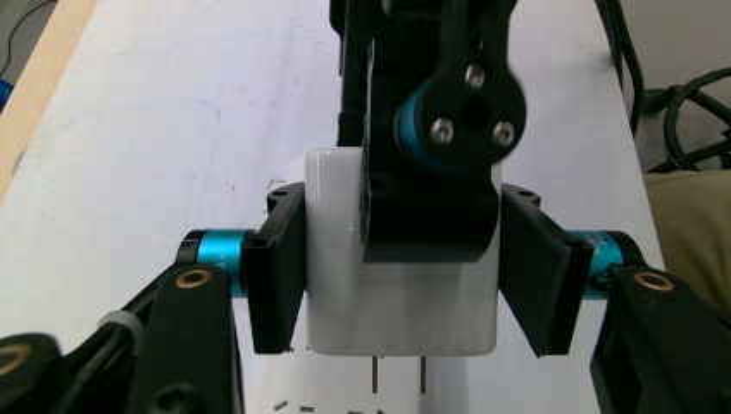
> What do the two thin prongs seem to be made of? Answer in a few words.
Metal, possibly copper or brass
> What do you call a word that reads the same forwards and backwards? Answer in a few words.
A palindrome
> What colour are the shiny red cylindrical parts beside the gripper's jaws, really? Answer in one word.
Blue
> Could you estimate how far the white USB charger near (x=402, y=306) is from the camera?
Somewhere near 8.6 cm.
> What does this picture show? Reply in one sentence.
A robotic gripper with black jaws holds a white, box-shaped object with two metal prongs above a white work surface.
> How much distance separates the camera from the spot at (x=397, y=49)?
Estimated at 9.2 cm.
